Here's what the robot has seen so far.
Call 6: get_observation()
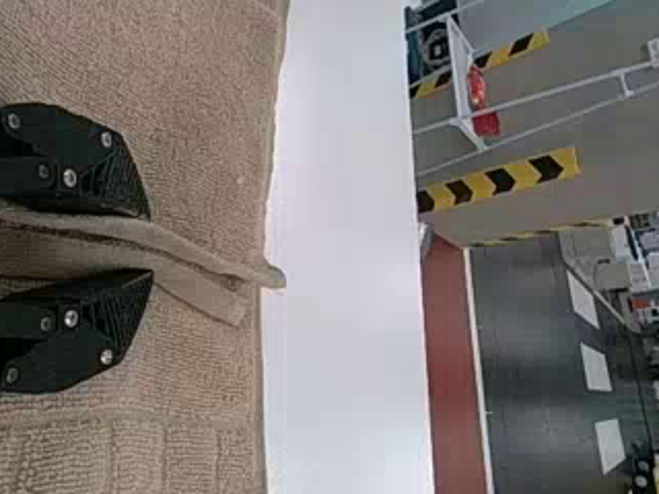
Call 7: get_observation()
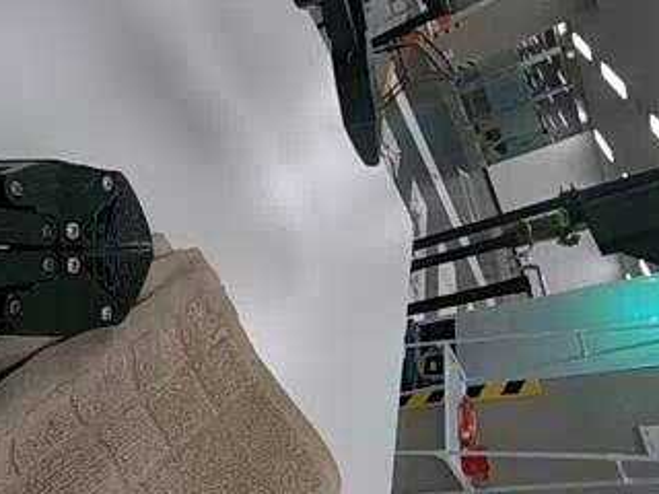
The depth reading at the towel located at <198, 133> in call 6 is 24.1 centimetres.
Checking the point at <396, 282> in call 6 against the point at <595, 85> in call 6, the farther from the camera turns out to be the point at <595, 85> in call 6.
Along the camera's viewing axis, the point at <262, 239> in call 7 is 39.1 centimetres out.
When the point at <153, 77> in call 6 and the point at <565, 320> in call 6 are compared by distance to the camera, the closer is the point at <153, 77> in call 6.
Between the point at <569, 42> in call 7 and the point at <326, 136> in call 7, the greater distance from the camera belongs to the point at <569, 42> in call 7.
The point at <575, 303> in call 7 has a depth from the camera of 237.7 centimetres.
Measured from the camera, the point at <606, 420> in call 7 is 188.9 centimetres away.
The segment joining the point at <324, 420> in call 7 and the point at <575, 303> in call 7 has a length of 235.6 centimetres.
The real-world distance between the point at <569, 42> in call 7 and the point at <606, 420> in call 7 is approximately 698.1 centimetres.
